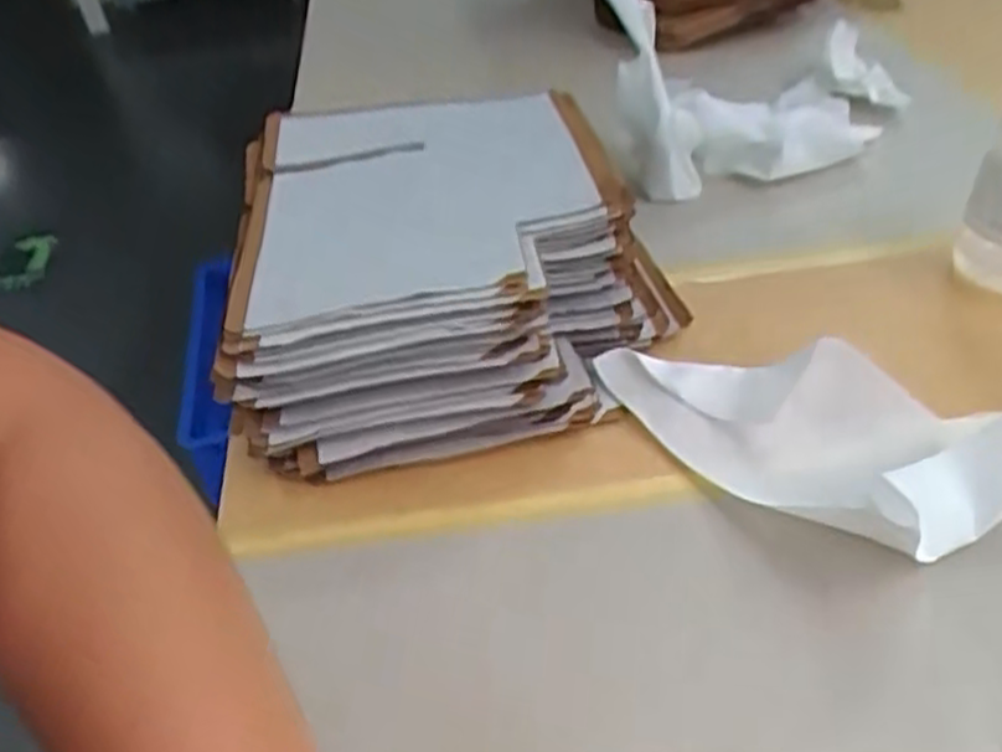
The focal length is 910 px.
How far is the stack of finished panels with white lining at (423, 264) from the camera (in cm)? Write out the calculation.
Opposite edges: (224, 315), (691, 315)
True span ~ 26.7 cm
Span in pixels = 691 - 224 = 467 px
Distance = focal length * true span / span in pixels = 910 * 26.7 / 467 = 52.0 cm
